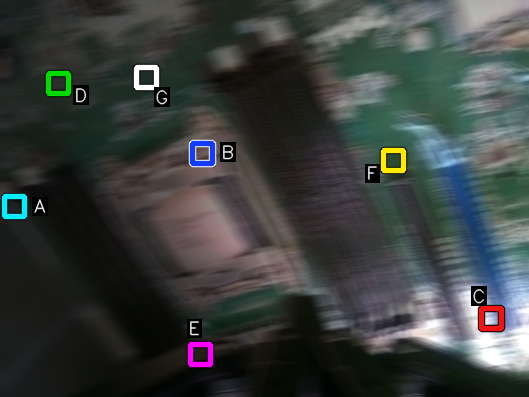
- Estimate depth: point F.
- 169 mm
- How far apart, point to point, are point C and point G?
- 195 mm
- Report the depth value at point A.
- 216 mm
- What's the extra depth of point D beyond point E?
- 85 mm
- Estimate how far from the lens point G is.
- 175 mm
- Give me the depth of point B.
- 178 mm
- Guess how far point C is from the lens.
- 191 mm
